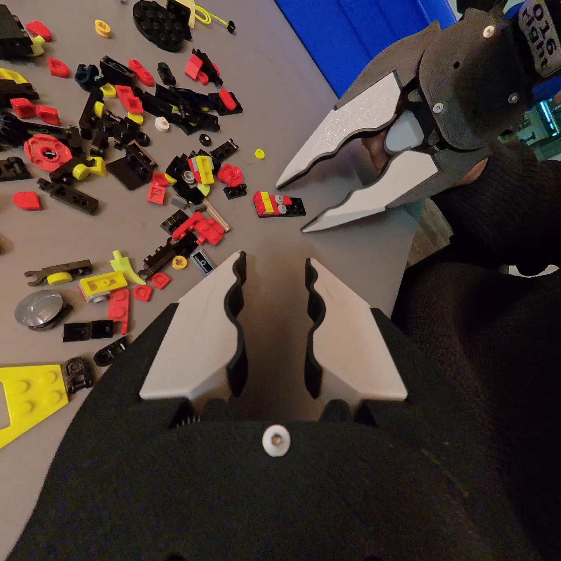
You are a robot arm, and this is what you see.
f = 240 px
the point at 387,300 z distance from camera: 0.251 m
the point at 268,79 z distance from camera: 0.228 m
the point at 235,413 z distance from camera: 0.134 m
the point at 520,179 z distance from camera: 0.271 m
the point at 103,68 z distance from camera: 0.133 m
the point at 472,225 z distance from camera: 0.311 m
